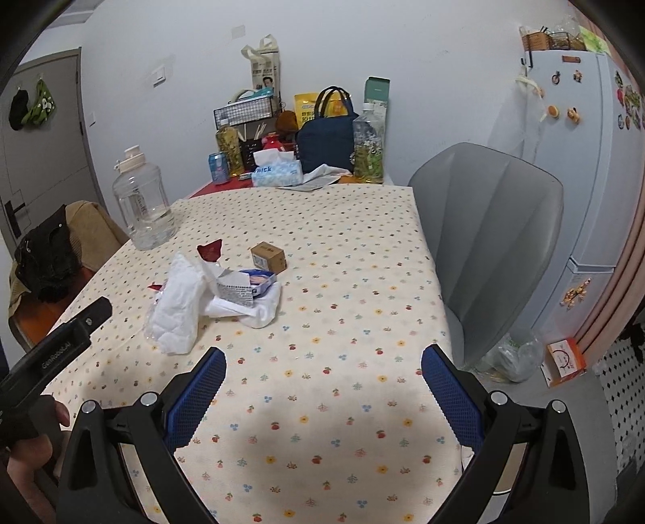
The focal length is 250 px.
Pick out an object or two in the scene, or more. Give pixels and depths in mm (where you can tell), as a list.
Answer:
- tissue box (278, 173): 631 mm
- white fridge (597, 161)
- navy bag (327, 141): 667 mm
- opened blue-and-white carton (265, 282): 287 mm
- small brown box (269, 258): 327 mm
- grey chair (492, 242): 506 mm

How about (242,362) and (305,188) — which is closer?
(242,362)

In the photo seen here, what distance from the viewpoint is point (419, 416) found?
0.593ft

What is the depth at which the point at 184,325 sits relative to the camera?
242 millimetres

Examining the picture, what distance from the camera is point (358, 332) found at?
0.263 metres

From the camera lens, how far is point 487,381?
0.855m

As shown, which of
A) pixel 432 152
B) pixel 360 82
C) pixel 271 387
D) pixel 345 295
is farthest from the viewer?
pixel 432 152

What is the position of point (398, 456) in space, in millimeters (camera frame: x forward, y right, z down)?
(155, 61, 146)

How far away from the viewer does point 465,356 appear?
1.714 feet

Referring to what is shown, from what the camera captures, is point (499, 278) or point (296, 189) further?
point (296, 189)

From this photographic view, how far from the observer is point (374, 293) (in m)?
0.309

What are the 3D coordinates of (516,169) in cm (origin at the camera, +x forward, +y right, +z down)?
(43.3, 48.3, -26.6)

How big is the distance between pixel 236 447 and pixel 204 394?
132 millimetres

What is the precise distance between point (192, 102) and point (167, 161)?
1.179ft

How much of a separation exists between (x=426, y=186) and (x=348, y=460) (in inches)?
27.19

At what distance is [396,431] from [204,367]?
0.552 ft

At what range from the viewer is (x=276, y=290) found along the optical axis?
0.299 meters

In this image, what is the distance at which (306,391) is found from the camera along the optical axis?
21.1 centimetres
